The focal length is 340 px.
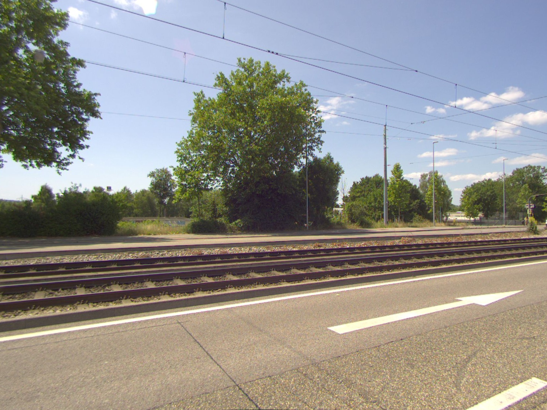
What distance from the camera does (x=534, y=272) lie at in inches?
331

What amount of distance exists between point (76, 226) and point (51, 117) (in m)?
7.05

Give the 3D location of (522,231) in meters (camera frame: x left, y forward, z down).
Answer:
(-20.28, 27.97, 2.06)

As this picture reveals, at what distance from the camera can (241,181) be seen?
30.3 metres

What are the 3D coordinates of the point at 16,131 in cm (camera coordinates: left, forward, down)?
(1765, 2268, -488)

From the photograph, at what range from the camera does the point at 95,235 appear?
2020cm

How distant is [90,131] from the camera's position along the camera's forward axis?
2426 centimetres

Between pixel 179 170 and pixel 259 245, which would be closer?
pixel 259 245

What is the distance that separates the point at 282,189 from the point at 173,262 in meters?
20.6

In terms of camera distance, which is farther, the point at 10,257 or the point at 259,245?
the point at 259,245

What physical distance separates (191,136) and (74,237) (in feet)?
39.6

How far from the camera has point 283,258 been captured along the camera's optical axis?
1024cm

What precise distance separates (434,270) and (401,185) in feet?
130

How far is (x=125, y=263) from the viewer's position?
10013mm

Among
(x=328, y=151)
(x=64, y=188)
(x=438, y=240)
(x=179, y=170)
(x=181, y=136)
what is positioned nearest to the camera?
(x=438, y=240)

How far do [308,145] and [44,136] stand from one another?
21.0 m

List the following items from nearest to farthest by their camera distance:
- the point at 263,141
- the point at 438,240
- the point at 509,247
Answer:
the point at 509,247, the point at 438,240, the point at 263,141

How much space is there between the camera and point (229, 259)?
10292 millimetres

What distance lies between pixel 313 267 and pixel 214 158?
20277mm

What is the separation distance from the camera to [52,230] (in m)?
20.9

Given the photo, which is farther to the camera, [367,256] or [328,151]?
[328,151]

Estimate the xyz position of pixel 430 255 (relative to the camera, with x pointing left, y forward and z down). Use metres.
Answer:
(-5.88, 12.81, 1.81)

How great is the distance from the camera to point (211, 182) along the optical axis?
107ft
